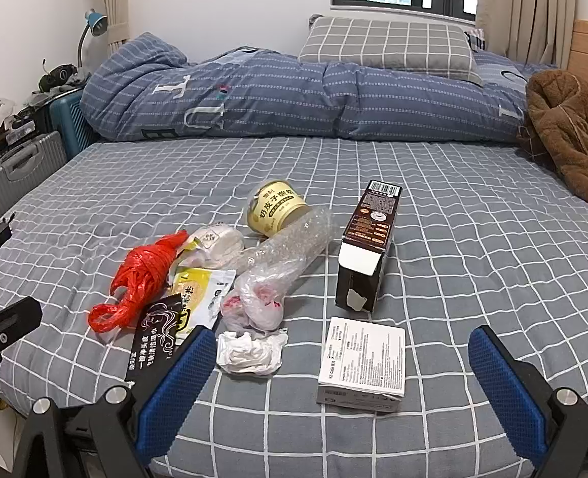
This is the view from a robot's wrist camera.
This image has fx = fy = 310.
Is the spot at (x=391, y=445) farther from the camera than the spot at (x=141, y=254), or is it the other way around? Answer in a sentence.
For the spot at (x=391, y=445) versus the spot at (x=141, y=254), the deeper object is the spot at (x=141, y=254).
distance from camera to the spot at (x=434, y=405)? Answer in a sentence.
The spot at (x=434, y=405) lies at roughly 0.234 m from the camera.
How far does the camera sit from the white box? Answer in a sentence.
The photo places the white box at a depth of 0.234 m.
